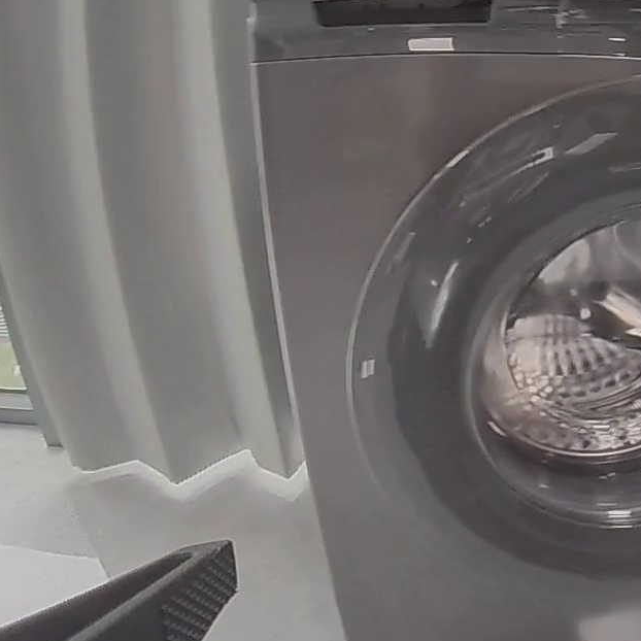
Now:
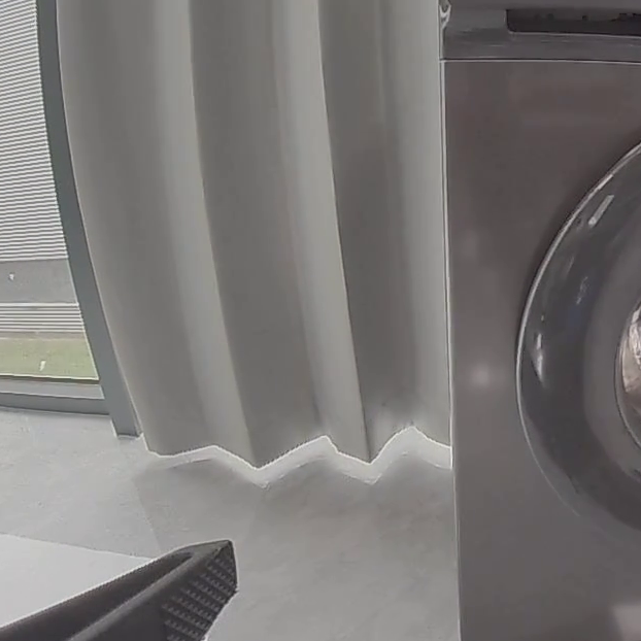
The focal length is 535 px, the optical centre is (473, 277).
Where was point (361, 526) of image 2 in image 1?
[272, 544]
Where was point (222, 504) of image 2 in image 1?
[140, 519]
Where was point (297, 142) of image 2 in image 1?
[197, 149]
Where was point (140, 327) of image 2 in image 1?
[56, 338]
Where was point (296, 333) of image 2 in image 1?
[207, 345]
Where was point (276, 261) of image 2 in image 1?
[183, 271]
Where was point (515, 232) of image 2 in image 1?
[347, 246]
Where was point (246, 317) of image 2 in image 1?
[154, 329]
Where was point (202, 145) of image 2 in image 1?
[103, 154]
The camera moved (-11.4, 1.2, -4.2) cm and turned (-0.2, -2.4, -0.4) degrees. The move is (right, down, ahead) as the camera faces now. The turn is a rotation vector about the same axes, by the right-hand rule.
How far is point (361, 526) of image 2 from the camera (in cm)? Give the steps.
In image 1: (272, 544)
Lens distortion: too large to triangulate
Estimated depth ≈ 88.2 cm
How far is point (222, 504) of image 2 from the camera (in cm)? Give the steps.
In image 1: (140, 519)
Lens distortion: too large to triangulate
Estimated depth ≈ 91.7 cm
